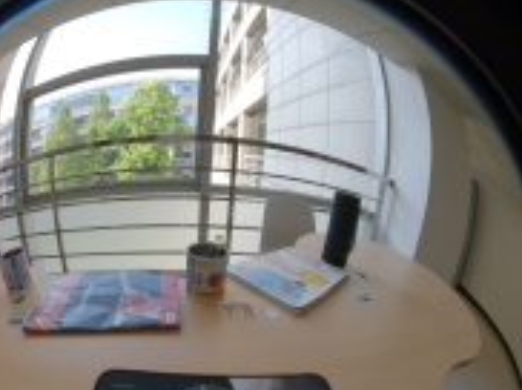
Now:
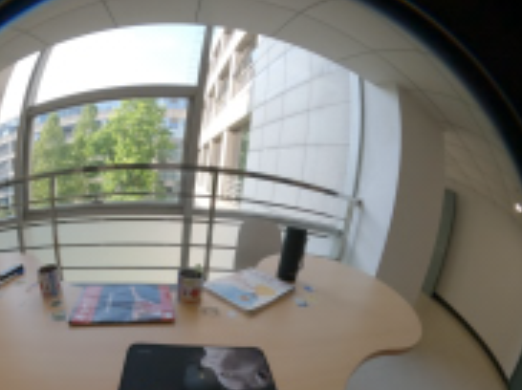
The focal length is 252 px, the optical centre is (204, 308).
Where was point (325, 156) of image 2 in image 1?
[352, 133]
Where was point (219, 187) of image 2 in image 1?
[239, 161]
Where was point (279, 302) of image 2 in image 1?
[334, 295]
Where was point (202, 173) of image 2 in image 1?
[219, 145]
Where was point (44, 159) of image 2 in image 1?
[43, 140]
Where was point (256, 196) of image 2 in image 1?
[279, 171]
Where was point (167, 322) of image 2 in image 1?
[169, 329]
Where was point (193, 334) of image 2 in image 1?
[211, 350]
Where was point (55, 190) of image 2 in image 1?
[56, 172]
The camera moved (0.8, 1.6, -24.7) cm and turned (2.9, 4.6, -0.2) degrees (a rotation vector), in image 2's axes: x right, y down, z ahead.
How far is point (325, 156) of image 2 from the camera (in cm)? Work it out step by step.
Same point in image 1: (352, 133)
Lens distortion: too large to triangulate
Depth ≈ 198.8 cm
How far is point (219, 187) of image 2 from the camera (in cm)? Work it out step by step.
Same point in image 1: (239, 161)
Lens distortion: too large to triangulate
Depth ≈ 173.8 cm
